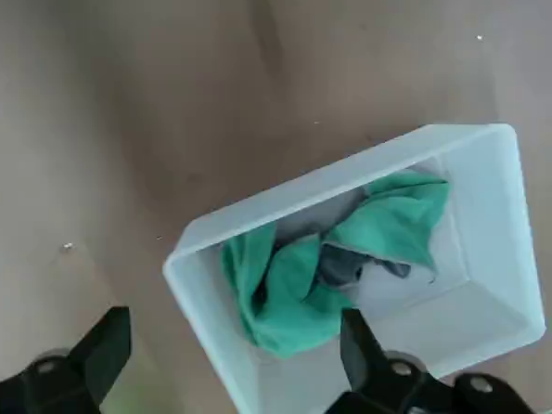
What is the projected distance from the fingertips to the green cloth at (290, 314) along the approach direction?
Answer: 21.2cm
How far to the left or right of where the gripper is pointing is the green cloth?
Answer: 4.1cm to the right
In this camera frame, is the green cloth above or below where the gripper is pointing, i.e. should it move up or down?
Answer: Down
